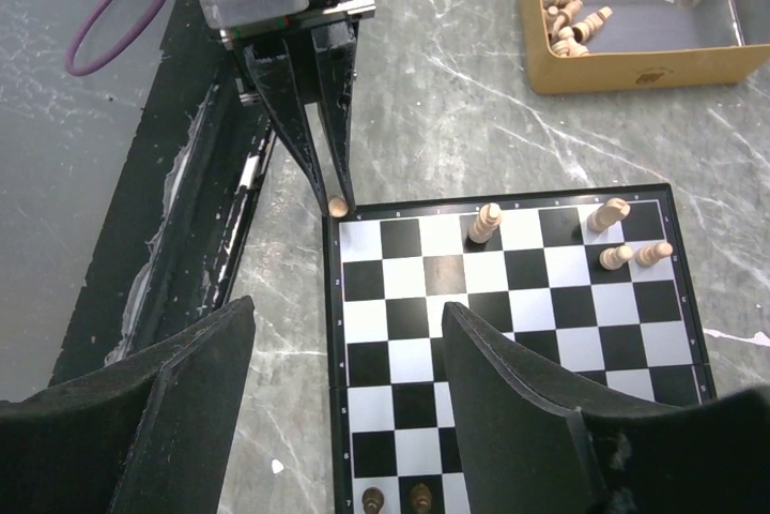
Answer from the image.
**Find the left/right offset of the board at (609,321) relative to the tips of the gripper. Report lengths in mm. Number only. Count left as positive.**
-190

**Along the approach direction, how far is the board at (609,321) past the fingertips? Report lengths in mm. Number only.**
104

